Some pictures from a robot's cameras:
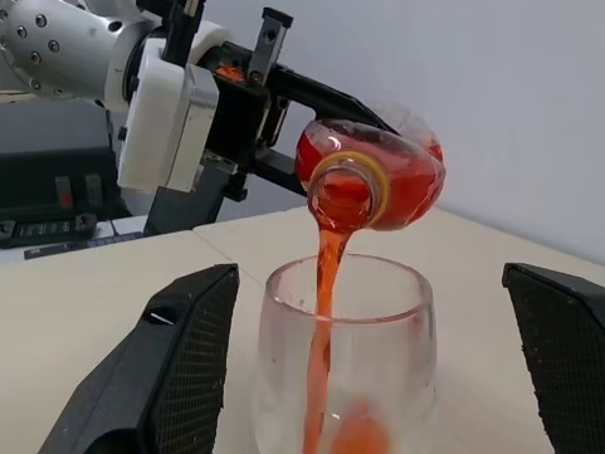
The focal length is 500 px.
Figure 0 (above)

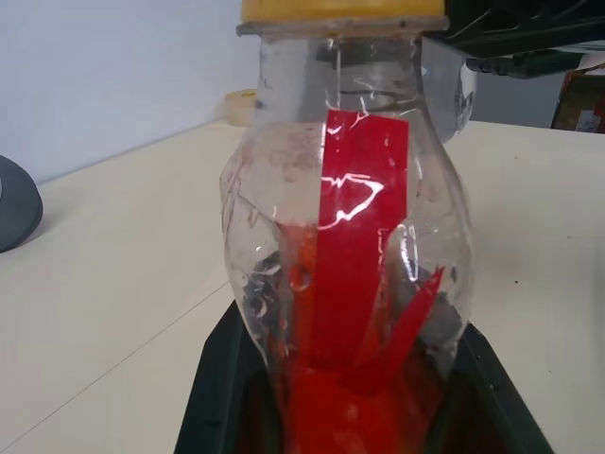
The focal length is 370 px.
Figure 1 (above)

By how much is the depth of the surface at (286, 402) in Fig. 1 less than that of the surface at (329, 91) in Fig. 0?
16.9 cm.

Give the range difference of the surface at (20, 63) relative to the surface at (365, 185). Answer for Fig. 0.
7.2 cm.

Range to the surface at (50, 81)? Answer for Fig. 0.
25.2 cm.

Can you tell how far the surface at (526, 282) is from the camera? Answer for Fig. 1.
28.1 cm.

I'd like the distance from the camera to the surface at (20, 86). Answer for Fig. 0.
26.6 cm.

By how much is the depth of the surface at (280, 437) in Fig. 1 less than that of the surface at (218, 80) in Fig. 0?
15.6 cm.

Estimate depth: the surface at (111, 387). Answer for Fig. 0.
6.4 cm.

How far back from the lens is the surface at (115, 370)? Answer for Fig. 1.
24.2 cm.

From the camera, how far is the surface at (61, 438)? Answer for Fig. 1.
20.5 cm.

